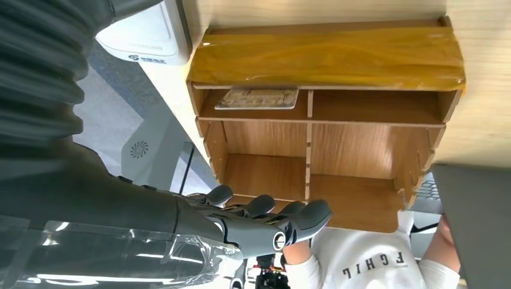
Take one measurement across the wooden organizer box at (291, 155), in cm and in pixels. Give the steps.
True size ≈ 19.7 cm
Edge pixels: (207, 152), (430, 161)
Size in pixels = sqrt((430 - 207)^2 + (161 - 152)^2) = 223 px
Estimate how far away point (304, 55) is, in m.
0.201
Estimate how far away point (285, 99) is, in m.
0.185
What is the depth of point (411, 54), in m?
0.182
